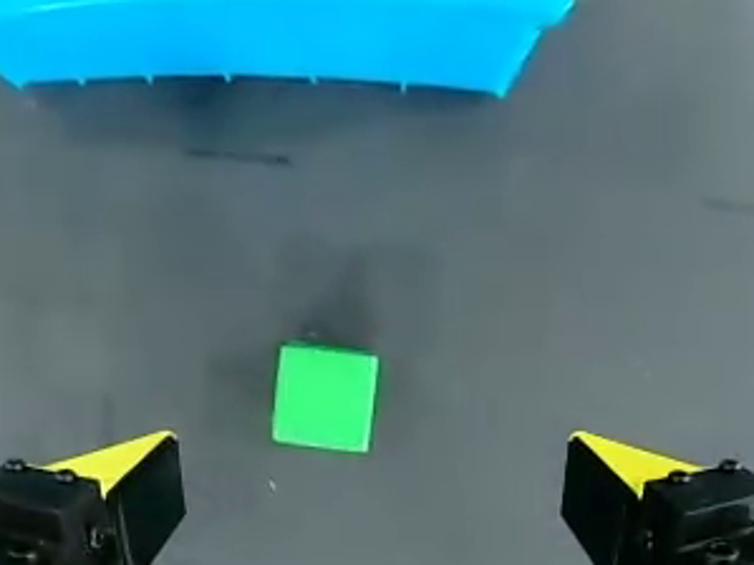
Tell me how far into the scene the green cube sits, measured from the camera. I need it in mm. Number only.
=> 152
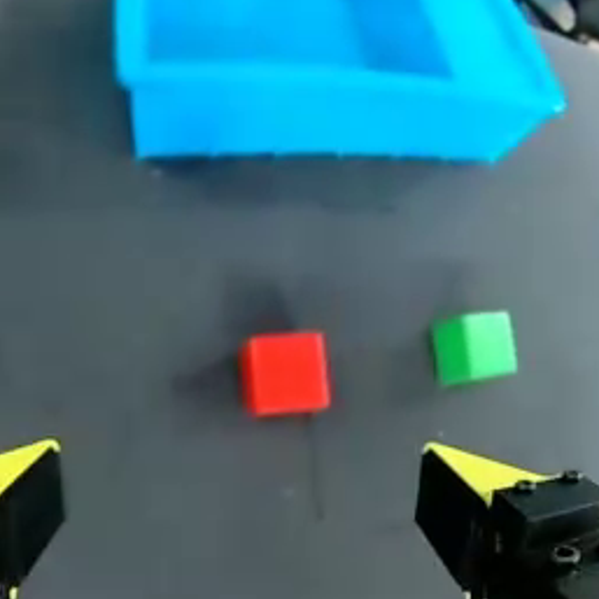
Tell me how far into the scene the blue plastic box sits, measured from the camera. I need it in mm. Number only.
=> 287
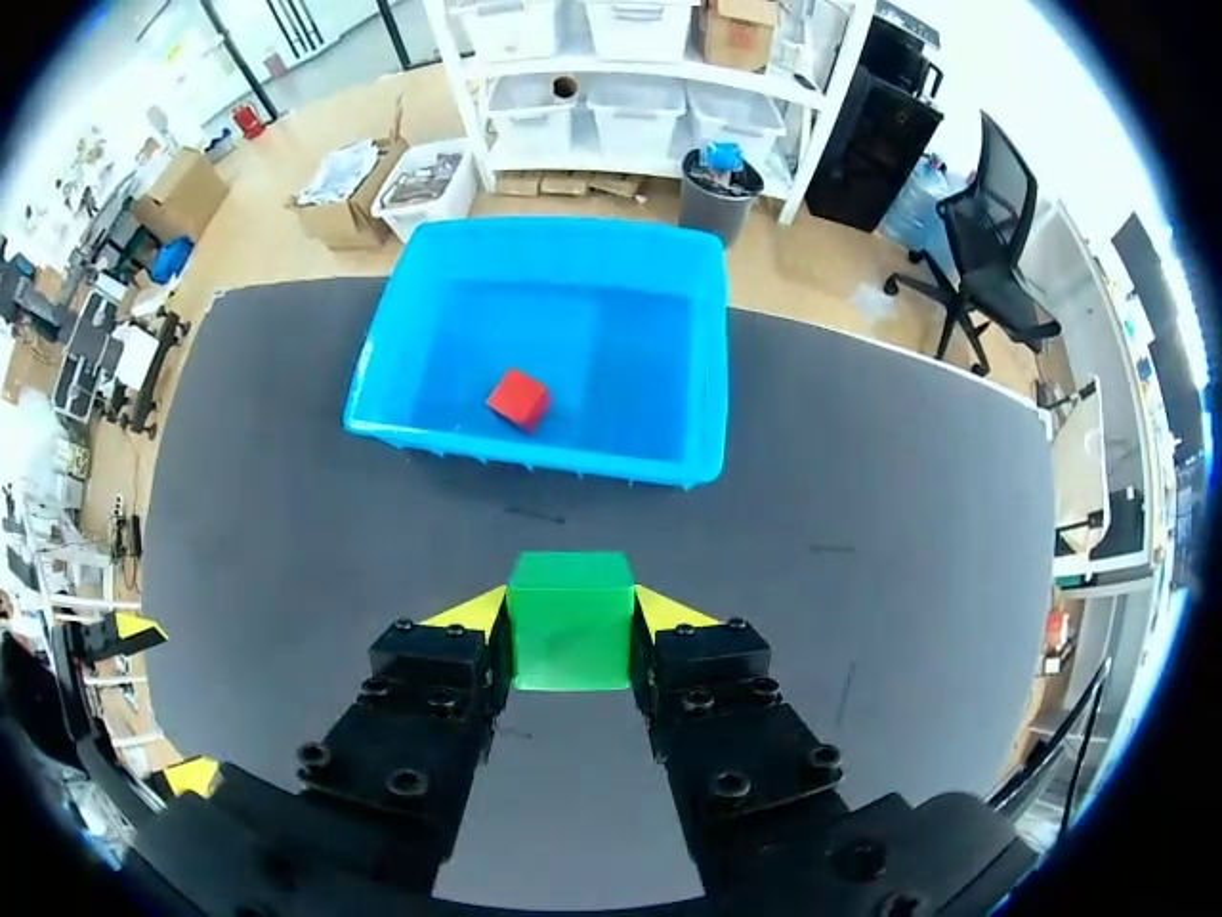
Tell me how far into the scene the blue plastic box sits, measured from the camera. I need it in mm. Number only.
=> 299
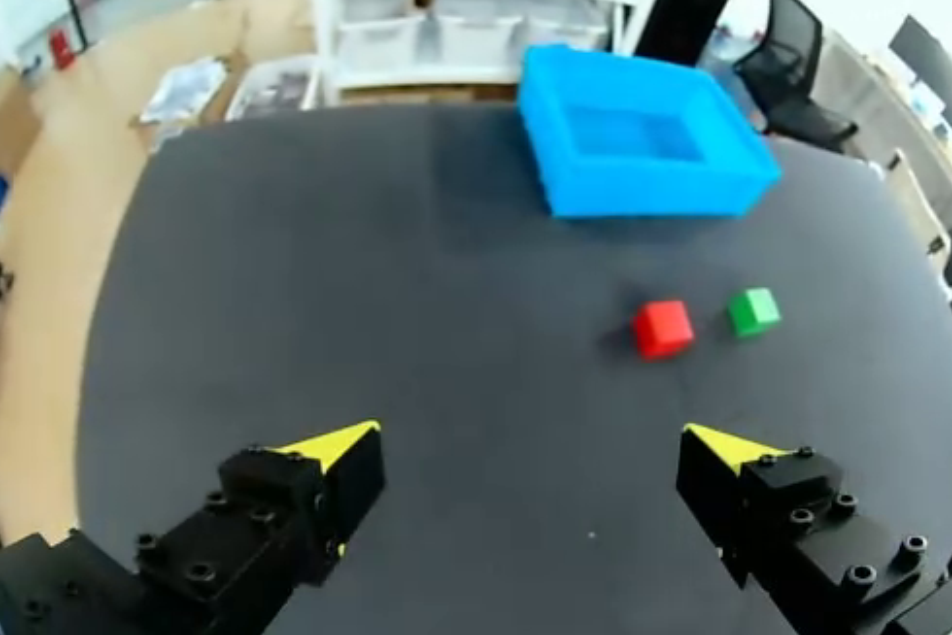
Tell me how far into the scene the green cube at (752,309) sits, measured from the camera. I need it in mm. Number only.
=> 303
